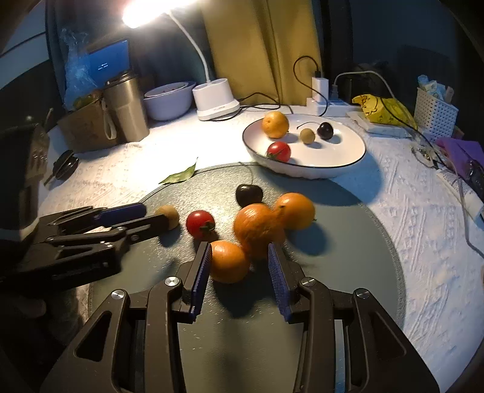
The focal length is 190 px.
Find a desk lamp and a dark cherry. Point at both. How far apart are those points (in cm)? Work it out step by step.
Desk lamp: at (214, 97), depth ≈ 40.3 cm
Dark cherry: at (247, 194), depth ≈ 18.1 cm
Difference in the image plane ≈ 25.0 cm
Depth difference = 40.3 − 18.1 = 22.2 cm
Distance = √(difference in the image plane² + depth difference²) = √(25.0² + 22.2²) = 33.4 cm
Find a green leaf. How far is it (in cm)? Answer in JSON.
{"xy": [177, 178], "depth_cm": 24.8}
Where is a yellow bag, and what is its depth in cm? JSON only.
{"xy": [375, 112], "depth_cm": 26.6}
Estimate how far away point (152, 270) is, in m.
0.15
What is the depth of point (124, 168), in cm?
29.6
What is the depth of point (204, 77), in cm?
39.6
